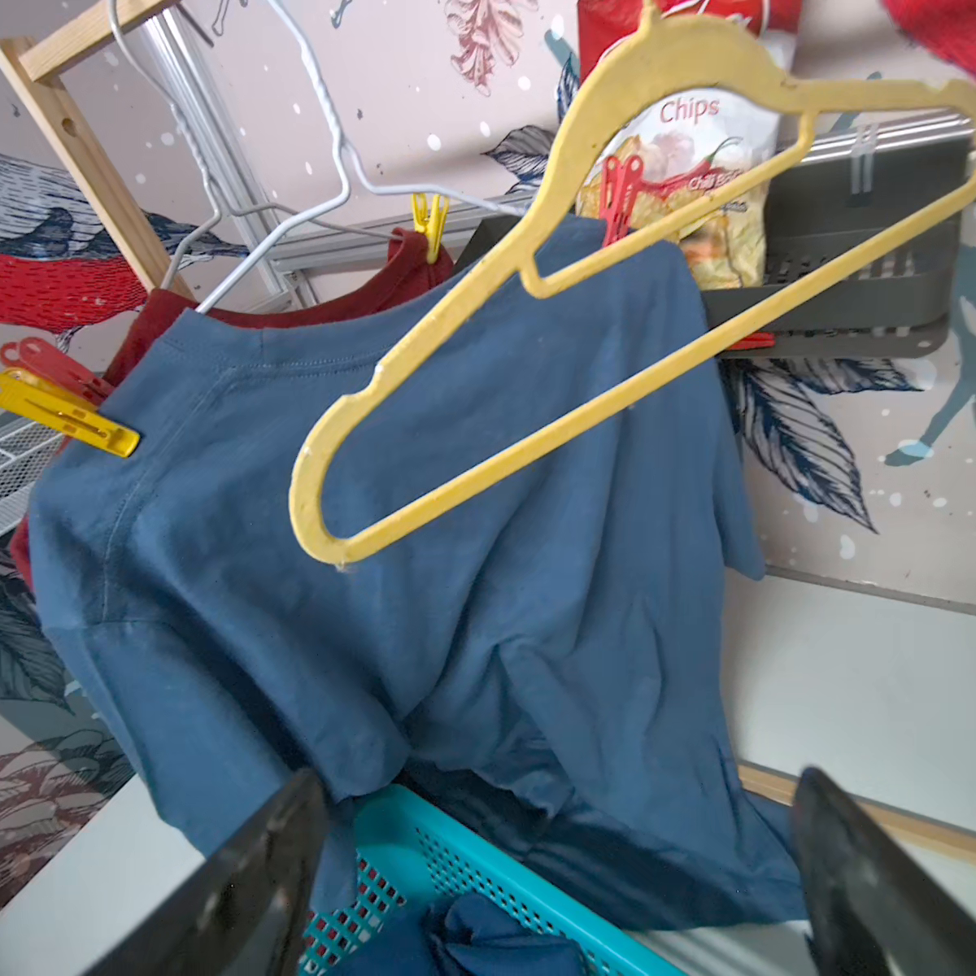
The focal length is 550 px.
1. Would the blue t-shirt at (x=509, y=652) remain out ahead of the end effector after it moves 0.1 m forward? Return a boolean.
True
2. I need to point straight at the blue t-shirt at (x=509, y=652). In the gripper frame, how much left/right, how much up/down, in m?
0.035 m left, 0.210 m down.
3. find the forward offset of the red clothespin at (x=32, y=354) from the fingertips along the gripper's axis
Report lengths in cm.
Around 18.1 cm.
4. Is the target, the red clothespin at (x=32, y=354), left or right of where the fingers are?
Left.
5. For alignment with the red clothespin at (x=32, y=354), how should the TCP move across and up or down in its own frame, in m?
0.238 m left, 0.026 m up.
